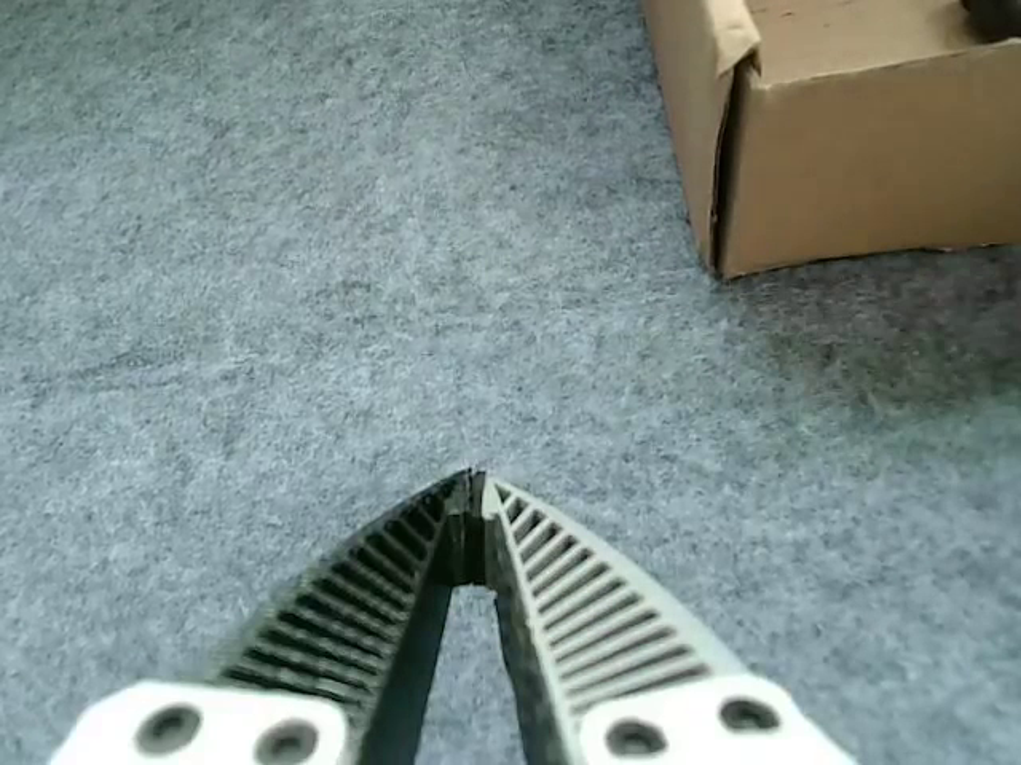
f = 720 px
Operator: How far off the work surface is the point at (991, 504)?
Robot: 0.0 cm
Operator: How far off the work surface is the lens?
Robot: 15.2 cm
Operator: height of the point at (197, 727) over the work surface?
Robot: 8.0 cm
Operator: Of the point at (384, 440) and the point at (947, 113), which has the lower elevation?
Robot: The point at (384, 440)
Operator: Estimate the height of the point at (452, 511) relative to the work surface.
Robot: 4.0 cm
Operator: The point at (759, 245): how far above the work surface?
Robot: 1.5 cm
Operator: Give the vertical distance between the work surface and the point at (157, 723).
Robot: 8.1 cm
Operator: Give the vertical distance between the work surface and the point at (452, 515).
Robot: 4.0 cm
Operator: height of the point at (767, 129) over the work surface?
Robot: 5.2 cm
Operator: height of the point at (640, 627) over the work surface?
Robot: 5.8 cm
